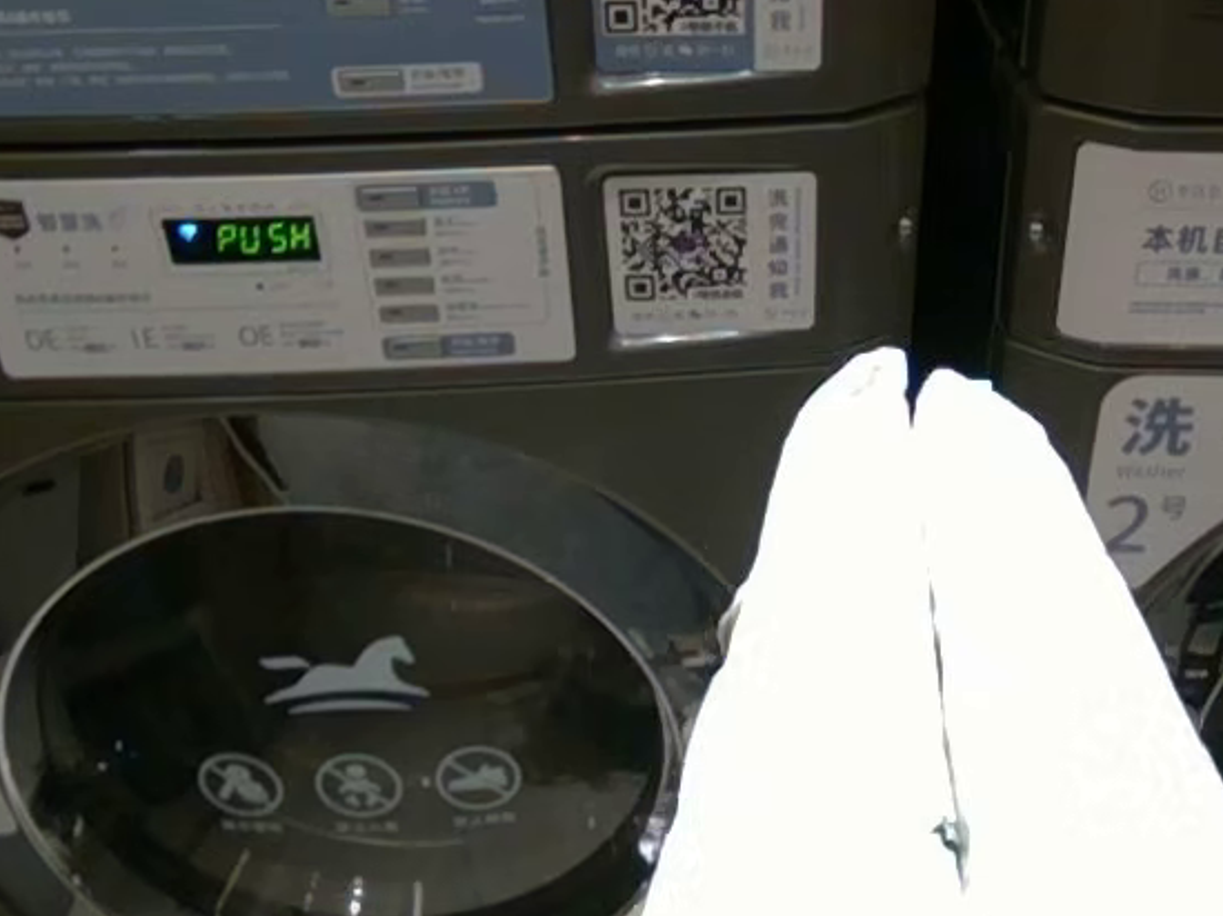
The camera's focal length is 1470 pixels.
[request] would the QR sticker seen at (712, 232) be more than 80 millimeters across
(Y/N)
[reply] Y
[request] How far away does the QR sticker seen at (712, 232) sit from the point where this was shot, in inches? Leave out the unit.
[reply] 27.7
